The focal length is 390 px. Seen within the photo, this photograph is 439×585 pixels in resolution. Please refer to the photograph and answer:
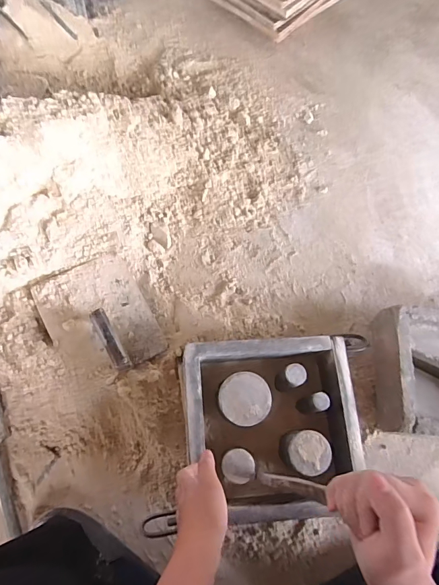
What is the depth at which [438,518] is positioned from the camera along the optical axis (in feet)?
0.895

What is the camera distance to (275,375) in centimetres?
61.5

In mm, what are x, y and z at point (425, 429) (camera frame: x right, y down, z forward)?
(305, 206, 584)

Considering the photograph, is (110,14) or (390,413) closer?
(390,413)

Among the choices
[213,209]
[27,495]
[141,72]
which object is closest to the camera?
[27,495]

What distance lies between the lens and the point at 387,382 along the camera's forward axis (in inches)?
24.85

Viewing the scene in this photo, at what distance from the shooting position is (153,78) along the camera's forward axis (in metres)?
0.865

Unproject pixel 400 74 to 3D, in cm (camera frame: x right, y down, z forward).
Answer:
(39.6, -47.7, 88.6)

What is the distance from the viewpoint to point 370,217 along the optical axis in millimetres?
780

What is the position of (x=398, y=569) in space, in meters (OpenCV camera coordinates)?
(0.117, 0.183, 0.255)

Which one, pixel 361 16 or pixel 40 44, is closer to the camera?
pixel 40 44

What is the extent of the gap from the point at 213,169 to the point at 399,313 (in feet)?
1.398

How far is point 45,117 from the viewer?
0.569 meters

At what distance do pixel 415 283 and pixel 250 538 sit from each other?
21.11 inches

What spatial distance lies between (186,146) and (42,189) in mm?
278

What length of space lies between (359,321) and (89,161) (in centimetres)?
55.3

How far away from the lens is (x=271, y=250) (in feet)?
2.481

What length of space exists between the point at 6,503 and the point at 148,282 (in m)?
0.413

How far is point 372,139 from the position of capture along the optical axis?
82.4 cm

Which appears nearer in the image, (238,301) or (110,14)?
(238,301)

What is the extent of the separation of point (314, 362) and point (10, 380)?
48.8cm

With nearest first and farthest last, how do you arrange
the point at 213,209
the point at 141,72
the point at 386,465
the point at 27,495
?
the point at 27,495 → the point at 386,465 → the point at 213,209 → the point at 141,72

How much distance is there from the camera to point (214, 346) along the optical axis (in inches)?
22.05
